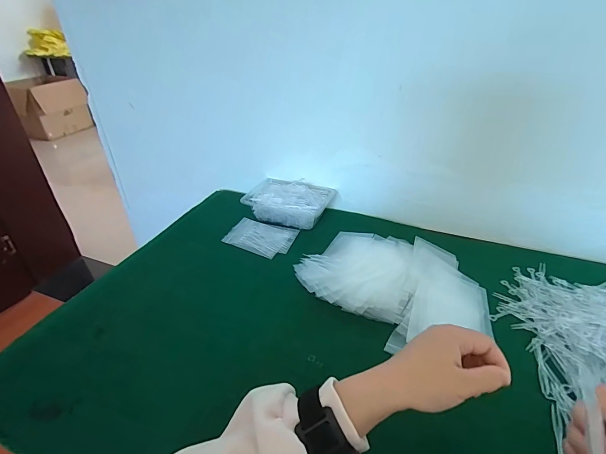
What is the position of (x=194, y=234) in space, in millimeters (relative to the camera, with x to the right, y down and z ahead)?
(-223, 15, 715)

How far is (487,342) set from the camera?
315mm

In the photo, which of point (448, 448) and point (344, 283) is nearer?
point (448, 448)

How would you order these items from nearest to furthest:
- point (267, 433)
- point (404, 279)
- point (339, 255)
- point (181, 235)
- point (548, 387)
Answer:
point (267, 433), point (548, 387), point (404, 279), point (339, 255), point (181, 235)

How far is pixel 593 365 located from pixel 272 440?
41.9cm

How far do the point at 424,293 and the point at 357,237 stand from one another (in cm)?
16.6

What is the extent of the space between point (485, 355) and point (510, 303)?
0.27 metres

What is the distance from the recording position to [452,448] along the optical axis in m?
0.44

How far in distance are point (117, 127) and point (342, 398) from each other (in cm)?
86.9

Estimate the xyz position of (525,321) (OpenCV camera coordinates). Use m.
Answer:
(0.325, 0.139, 0.508)

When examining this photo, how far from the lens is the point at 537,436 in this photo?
15.27 inches

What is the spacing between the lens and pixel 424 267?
565 millimetres

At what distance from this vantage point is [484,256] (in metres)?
0.64

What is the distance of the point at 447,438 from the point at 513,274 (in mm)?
301

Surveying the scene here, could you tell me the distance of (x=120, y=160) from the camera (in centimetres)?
94.3

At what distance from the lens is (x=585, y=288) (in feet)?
1.80

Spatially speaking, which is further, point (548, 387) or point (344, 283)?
point (344, 283)

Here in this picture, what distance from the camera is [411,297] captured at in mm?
521

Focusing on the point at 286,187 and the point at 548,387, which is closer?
the point at 548,387

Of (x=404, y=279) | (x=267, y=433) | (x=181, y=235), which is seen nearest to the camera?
(x=267, y=433)

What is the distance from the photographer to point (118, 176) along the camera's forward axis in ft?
3.26

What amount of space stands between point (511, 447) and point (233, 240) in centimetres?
52.8

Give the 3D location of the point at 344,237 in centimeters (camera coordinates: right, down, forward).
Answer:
(7.8, 2.0, 65.6)
